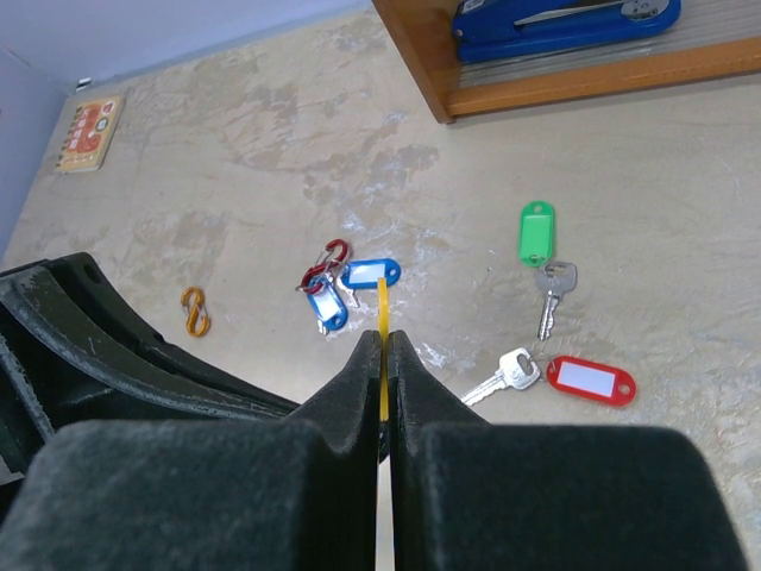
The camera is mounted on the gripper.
- Estimate the width of the red-tagged key at x=579, y=377: is it above 1 cm? Write 1 for yes and 0 for no.
- 1
- The orange clip doesn't move. Which way, right or left, does the green-tagged key at x=538, y=217 need to travel in the image to reach it?
- left
- To reach the red-tagged key at x=579, y=377, does the orange clip need to go left or right, judging by the image?
- right
- Imagine someone sliding the orange clip over to the blue stapler. Right or left, in the image?
- right
- To get the orange clip onto the green-tagged key at x=538, y=217, is the required image direction down or up?
- up
- The blue stapler stays where it is. Does the green-tagged key at x=538, y=217 need to move up or down in the image to get there?
- up
- Down or up in the picture: which way must the red-tagged key at x=579, y=377 go to end up at the green-tagged key at x=538, y=217?
- up
